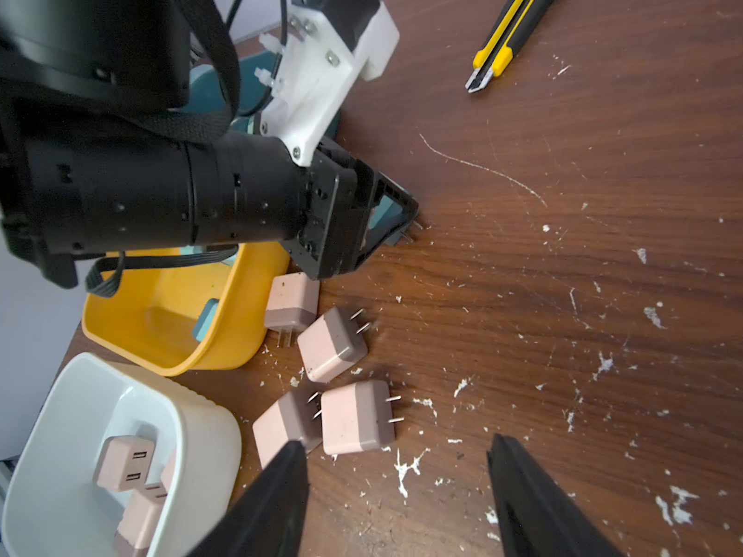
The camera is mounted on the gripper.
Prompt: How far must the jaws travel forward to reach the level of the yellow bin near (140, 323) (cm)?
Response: 27.2 cm in the pointing direction.

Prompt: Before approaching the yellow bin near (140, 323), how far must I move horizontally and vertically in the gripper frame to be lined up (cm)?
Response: Go 32.3 cm to the left and 13.9 cm down.

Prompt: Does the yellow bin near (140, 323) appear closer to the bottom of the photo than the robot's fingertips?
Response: No.

